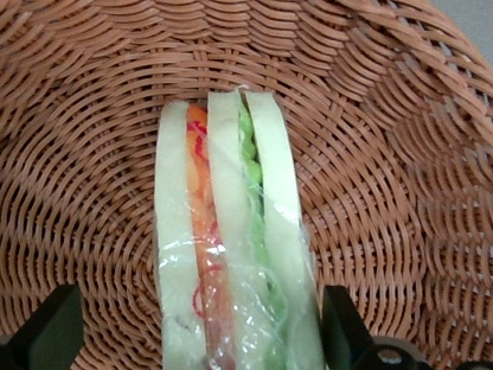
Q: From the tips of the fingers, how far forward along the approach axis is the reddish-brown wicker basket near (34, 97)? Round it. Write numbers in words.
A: two inches
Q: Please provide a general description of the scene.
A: A layered sandwich with pale bread and orange and green fillings, wrapped in clear plastic, lies in a brown woven basket. Dark gripper parts are visible at the lower left and lower right of the view.
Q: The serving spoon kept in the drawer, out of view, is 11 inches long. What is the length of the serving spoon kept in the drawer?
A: The serving spoon is 11 inches long.
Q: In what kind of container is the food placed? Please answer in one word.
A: Basket
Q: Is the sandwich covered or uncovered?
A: The sandwich is covered in clear plastic wrapping.
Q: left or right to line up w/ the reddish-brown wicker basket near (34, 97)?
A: left
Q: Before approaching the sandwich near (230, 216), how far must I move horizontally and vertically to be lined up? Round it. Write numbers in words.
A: right by zero inches, up by one inch
